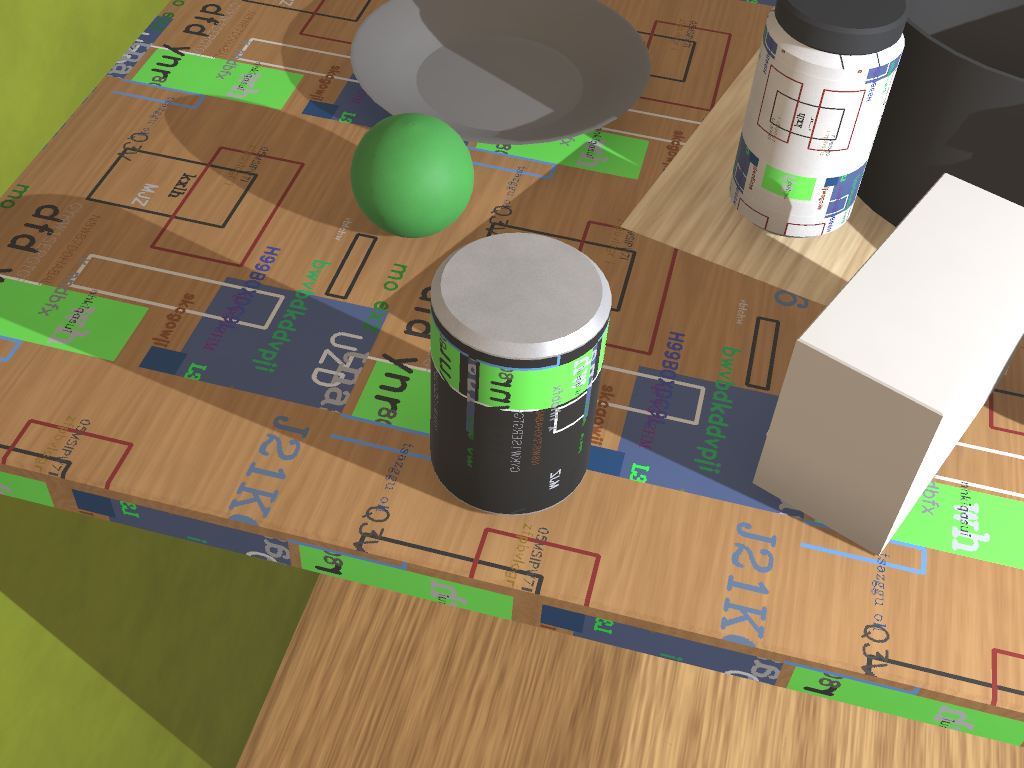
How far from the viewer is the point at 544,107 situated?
0.772m

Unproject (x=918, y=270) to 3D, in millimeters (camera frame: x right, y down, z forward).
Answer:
(178, -50, 544)

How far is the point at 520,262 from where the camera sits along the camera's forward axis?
1.690 ft

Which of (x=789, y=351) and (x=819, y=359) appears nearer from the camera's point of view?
(x=819, y=359)

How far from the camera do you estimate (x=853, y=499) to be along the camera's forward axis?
1.789ft

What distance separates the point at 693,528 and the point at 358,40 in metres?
0.395

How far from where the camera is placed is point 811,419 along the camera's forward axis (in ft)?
1.749

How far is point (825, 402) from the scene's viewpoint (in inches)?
20.55

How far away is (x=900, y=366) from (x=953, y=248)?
8.4 cm

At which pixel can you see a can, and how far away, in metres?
[515,370], 0.489 metres

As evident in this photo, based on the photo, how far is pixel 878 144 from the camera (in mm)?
701

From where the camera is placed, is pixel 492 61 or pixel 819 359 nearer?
pixel 819 359

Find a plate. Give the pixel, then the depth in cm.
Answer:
(502, 65), 80.1 cm

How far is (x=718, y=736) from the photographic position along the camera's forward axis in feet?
4.732

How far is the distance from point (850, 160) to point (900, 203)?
0.060 meters

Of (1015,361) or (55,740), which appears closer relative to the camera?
(1015,361)

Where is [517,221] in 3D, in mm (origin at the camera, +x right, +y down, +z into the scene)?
(3, -92, 703)

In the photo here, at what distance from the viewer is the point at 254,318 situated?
641mm

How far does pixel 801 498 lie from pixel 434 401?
17.3cm
